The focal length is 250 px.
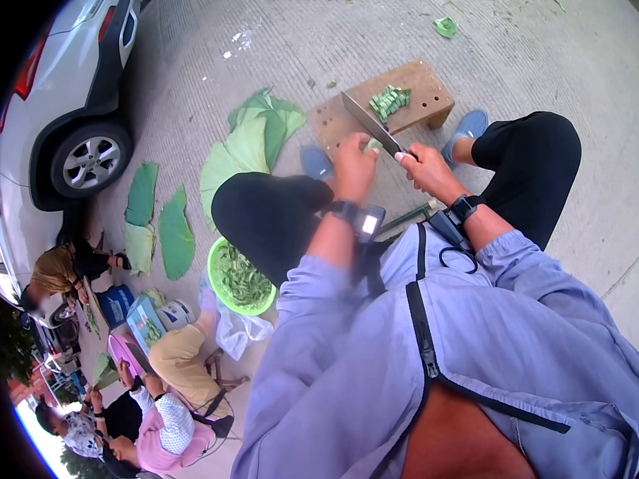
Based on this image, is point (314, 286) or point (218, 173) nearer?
point (314, 286)

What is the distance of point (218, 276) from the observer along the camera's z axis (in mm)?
977

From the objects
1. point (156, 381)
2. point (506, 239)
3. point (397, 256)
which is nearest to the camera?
point (506, 239)

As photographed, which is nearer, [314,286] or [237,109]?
[314,286]

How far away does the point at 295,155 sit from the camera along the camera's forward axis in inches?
33.73

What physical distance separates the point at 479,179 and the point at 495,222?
1.540ft

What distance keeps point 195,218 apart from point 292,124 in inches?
24.33

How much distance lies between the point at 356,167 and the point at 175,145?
105.4cm

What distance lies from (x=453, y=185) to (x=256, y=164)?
2.293 feet

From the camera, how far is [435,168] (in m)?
0.383

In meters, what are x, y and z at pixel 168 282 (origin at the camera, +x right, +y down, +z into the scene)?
(-0.846, 0.225, 1.162)

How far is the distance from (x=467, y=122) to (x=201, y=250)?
3.899ft

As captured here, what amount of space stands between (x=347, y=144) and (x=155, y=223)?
3.937ft

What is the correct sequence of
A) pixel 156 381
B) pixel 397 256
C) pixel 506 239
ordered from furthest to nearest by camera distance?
pixel 156 381 > pixel 397 256 > pixel 506 239

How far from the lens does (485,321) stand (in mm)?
179

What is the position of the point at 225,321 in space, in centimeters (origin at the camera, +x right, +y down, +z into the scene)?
(-41.5, 34.8, 97.0)

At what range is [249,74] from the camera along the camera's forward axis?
849 millimetres

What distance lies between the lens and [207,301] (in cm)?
105.5

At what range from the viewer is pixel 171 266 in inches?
44.24

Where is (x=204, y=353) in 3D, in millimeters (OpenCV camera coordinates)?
(-656, 609, 1143)

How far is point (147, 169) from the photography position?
1102 millimetres

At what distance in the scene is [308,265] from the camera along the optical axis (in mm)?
374
